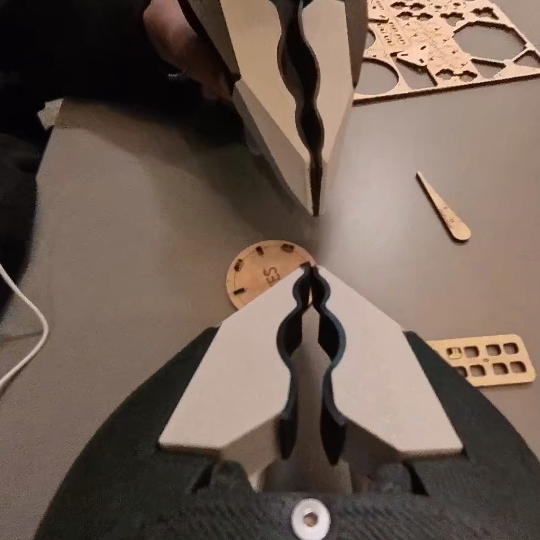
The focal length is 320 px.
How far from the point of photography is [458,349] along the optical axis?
152 millimetres

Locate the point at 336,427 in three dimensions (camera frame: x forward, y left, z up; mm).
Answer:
(68, -16, -36)

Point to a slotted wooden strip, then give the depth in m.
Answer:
[486, 364], 0.146 m

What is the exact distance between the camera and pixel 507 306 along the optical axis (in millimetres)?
162

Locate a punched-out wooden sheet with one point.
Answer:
(448,37)

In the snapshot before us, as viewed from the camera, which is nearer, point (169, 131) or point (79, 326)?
point (79, 326)

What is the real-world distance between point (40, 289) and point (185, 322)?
0.088 metres

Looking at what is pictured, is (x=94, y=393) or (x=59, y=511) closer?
(x=59, y=511)

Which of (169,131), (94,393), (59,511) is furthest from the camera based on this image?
(169,131)

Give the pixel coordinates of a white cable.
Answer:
(21, 295)

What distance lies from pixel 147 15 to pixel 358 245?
0.209 metres

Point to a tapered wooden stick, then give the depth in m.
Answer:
[444,205], 0.198 m

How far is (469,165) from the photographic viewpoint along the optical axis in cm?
21.8

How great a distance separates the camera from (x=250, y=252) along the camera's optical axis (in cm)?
19.7

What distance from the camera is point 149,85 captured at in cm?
29.8

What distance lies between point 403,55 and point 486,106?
0.087 meters

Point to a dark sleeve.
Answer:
(31, 16)

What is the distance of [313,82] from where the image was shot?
0.531ft

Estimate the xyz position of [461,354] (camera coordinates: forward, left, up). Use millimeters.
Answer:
(150, -99, -44)

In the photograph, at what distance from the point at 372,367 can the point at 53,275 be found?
0.653ft

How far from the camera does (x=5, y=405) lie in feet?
0.561

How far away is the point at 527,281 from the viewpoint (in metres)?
0.168
